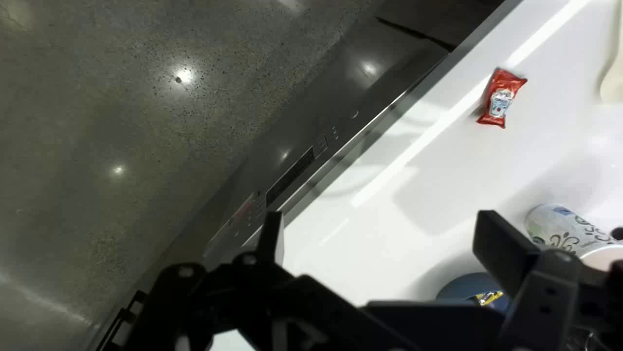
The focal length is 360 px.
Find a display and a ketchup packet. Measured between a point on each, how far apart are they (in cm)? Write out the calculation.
Display: at (290, 176), depth ≈ 58.9 cm
Ketchup packet: at (501, 100), depth ≈ 42.5 cm
Difference across the image ≈ 27.6 cm
Depth difference = 58.9 − 42.5 = 16.4 cm
Straight-line distance = √(difference across the image² + depth difference²) = √(27.6² + 16.4²) = 32.1 cm
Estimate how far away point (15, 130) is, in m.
1.338
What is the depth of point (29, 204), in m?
1.486
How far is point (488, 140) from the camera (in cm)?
45.6
